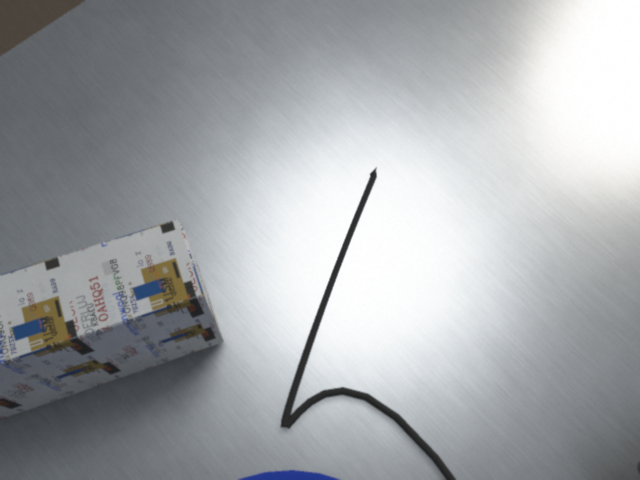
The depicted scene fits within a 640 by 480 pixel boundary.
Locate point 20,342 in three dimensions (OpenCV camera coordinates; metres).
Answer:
(-0.130, 0.044, 0.297)

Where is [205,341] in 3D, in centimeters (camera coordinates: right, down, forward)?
(-6.4, 5.6, 38.1)

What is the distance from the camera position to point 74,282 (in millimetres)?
308

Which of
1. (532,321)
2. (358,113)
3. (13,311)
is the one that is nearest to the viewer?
(13,311)

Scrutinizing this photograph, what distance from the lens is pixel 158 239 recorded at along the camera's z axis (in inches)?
12.45

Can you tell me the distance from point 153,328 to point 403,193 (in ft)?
0.61

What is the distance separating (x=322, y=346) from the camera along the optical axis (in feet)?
1.31

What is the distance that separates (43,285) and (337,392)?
168 mm

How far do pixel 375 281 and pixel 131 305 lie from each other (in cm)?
16.1

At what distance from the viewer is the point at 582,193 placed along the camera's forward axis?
0.44 meters

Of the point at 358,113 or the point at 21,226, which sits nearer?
the point at 21,226

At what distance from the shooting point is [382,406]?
38.4cm

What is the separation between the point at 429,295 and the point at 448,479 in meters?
0.10

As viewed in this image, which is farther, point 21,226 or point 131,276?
point 21,226

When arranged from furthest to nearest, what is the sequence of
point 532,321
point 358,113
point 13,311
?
1. point 358,113
2. point 532,321
3. point 13,311

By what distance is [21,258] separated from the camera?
1.349 feet

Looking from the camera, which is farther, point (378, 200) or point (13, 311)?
point (378, 200)

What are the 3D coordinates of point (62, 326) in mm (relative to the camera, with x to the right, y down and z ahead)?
(-113, 38, 300)

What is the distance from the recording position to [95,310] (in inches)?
11.94

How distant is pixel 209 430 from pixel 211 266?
0.10 m

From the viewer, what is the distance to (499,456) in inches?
14.99

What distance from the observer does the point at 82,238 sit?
0.42 metres

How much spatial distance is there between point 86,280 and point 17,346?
0.04 metres
